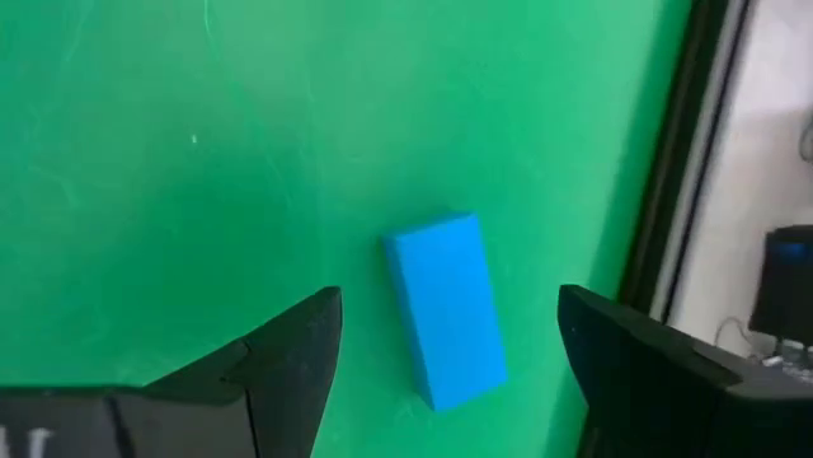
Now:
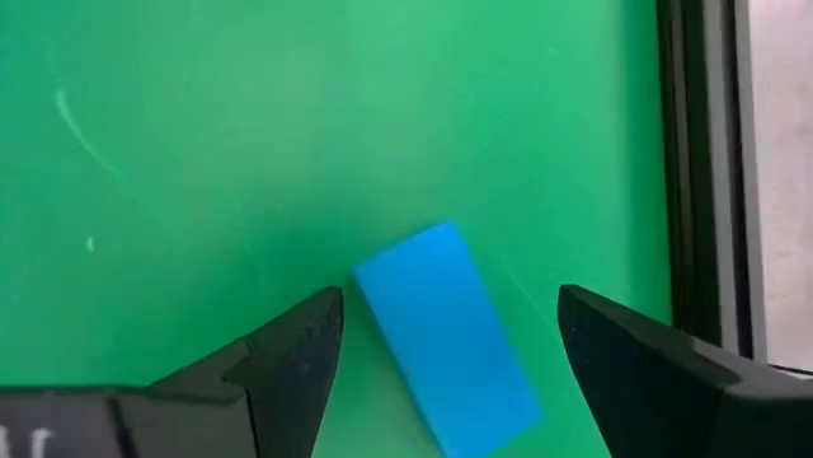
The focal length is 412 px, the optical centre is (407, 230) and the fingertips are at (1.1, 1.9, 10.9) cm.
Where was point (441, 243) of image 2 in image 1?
[463, 231]
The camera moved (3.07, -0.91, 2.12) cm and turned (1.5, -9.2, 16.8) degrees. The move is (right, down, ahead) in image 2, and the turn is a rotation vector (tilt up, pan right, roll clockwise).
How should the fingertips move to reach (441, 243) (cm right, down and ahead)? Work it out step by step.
In image 1: (463, 231)
Lens distortion: small
Corrected for the turn = (463, 231) rotated by (-1.5, 9.2, -16.8) degrees = (531, 215)
Disparity in x = 531 - 441 = 90 px
Pixels from centre = 531 - 407 = 124 px
Depth = (focal length · move right - pixels from centre · move ahead) / disparity = (412 · 3.07 - 124 · 2.12) / 90 = (1264.84 - 262.88) / 90 = 1001.96 / 90 = 11.1 cm
Right of the camera = (x - centre x) · depth / focal length = (441 - 407) · 11.1 / 412 = 0.9 cm
Down from the camera = (y - centre y) · depth / focal length = (243 - 230) · 11.1 / 412 = 0.4 cm
Offset = (right, down, depth) - fingertips = (0.9, 0.4, 11.1) - (1.1, 1.9, 10.9) = (-0.2, -1.5, 0.2) cm
Between the fingers? maybe
